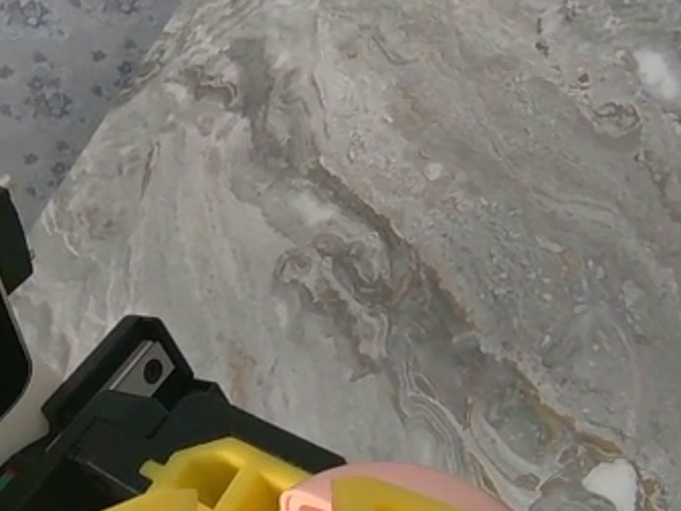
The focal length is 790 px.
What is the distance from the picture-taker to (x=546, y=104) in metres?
0.394

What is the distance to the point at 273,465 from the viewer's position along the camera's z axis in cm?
15.1

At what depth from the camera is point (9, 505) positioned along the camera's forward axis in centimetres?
14.9

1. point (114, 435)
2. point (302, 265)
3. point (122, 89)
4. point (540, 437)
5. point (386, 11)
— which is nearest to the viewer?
point (114, 435)

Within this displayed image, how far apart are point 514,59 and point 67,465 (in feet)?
1.088

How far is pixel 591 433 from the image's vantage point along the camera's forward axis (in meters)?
0.320

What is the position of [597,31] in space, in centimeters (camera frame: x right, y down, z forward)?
(12.3, -10.9, 39.2)

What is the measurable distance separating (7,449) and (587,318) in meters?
0.246

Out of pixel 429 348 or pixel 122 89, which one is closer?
pixel 429 348

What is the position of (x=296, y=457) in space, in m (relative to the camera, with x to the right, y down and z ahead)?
(-0.009, 0.038, 0.152)

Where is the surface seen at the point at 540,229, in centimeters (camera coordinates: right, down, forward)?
(8.9, -1.2, 36.8)

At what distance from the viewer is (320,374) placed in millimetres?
414

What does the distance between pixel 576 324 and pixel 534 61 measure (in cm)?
14.3

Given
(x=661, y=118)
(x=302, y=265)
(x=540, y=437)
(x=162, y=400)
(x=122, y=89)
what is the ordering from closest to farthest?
1. (x=162, y=400)
2. (x=540, y=437)
3. (x=661, y=118)
4. (x=302, y=265)
5. (x=122, y=89)

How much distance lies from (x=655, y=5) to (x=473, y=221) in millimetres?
130

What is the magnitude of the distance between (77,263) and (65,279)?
16 millimetres

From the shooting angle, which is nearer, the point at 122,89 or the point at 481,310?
the point at 481,310

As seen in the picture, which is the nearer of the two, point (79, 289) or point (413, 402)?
point (413, 402)

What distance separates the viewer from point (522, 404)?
342 mm

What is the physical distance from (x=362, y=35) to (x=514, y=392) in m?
0.258

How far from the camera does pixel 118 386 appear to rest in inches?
7.14

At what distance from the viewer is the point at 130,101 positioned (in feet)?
2.162

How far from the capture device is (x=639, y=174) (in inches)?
13.78
